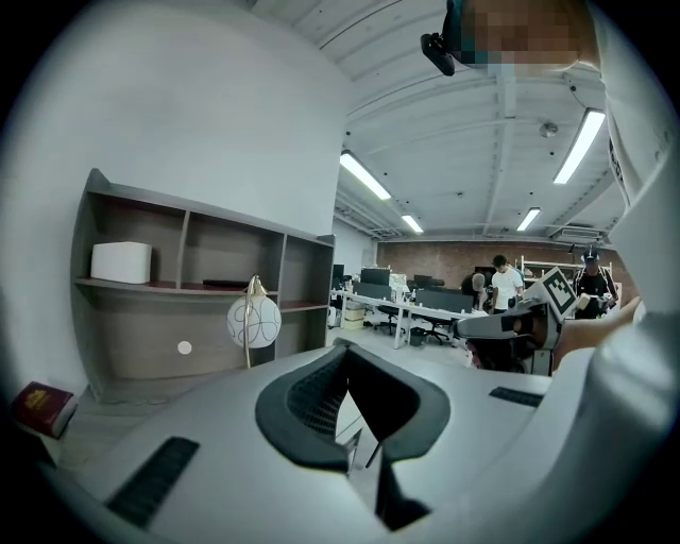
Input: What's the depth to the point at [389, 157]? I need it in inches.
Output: 85.4 inches.
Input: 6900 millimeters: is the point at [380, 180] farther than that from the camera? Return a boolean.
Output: False
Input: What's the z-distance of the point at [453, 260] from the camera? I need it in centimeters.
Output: 445.7 centimeters.
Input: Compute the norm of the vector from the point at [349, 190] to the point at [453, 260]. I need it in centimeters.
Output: 380.5 centimeters.
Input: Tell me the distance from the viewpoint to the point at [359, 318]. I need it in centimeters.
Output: 329.9 centimeters.
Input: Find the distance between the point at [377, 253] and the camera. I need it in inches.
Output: 210.6 inches.
